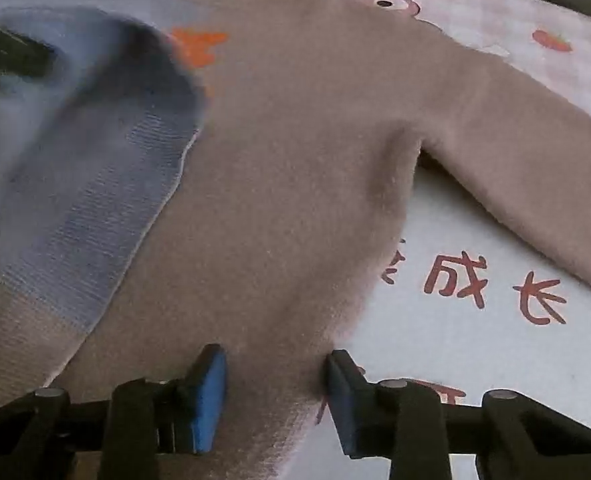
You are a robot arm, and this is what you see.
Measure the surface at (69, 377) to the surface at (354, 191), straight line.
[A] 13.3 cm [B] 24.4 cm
A
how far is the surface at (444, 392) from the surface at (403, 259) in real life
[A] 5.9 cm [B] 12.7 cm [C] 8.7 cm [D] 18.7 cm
A
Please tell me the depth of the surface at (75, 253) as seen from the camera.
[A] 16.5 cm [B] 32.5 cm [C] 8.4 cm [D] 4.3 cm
A
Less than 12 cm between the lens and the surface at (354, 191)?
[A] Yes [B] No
B
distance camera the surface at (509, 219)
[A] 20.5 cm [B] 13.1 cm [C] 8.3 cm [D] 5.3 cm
A
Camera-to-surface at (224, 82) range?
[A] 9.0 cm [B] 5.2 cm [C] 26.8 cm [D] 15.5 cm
C
